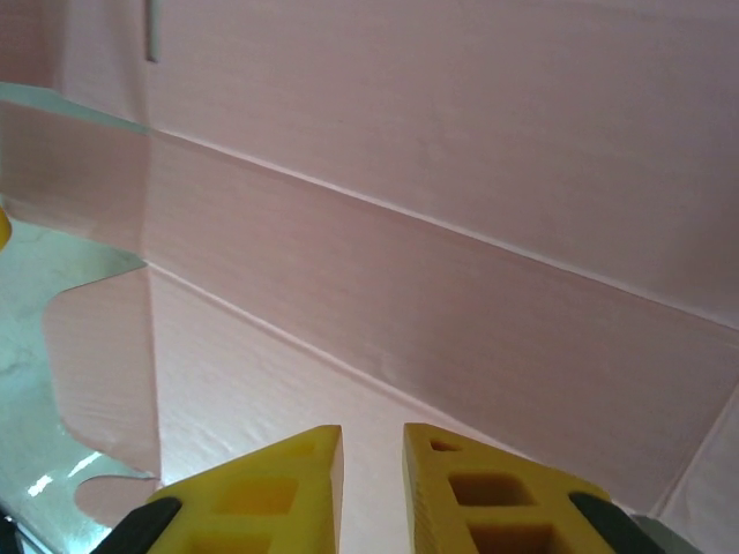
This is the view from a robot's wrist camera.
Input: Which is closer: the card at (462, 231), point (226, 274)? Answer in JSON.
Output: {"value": "card at (462, 231)"}
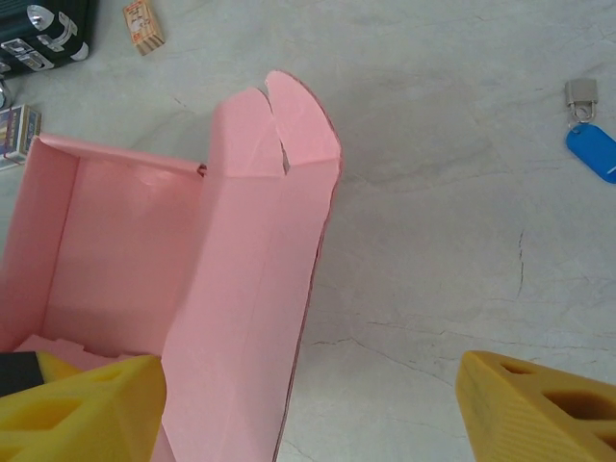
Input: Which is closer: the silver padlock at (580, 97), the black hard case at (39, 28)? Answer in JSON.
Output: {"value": "silver padlock"}
